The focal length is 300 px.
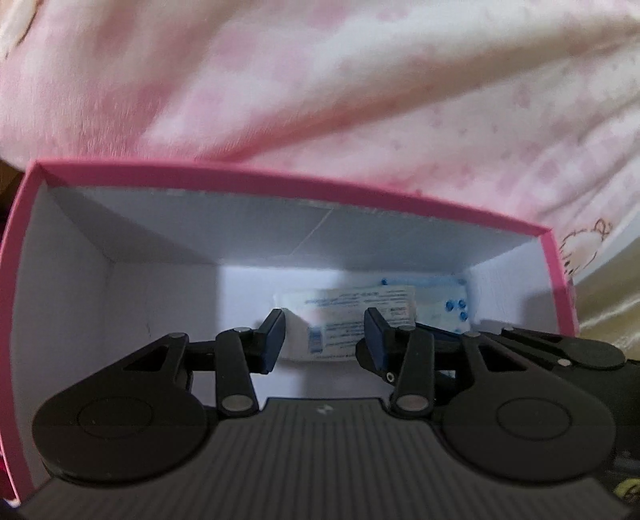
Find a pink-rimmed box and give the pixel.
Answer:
[279,178]

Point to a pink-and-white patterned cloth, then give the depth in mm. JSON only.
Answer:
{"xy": [320, 80], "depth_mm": 106}

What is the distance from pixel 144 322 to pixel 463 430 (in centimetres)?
18.5

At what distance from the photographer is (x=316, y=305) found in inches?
7.61

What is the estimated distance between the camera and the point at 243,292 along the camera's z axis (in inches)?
7.73

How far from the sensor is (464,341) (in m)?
0.09

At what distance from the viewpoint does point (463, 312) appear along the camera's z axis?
0.780 ft

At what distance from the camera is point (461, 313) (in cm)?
23.7

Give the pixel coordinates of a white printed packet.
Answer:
[343,315]

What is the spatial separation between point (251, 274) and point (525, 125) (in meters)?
0.20

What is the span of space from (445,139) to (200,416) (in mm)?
151

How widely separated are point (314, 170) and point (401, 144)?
0.04m

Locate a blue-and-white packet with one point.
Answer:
(452,303)

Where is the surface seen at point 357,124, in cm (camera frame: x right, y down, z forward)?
(1.5, -5.6, 12.3)

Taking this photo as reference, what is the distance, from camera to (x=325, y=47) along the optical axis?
0.10 m

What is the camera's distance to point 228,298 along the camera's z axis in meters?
0.19

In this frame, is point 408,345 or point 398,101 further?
point 398,101

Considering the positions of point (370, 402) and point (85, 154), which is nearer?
point (370, 402)

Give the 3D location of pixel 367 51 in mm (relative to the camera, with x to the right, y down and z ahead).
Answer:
(17, -80, 99)

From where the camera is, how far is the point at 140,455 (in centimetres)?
4.0

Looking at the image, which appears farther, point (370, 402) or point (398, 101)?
point (398, 101)
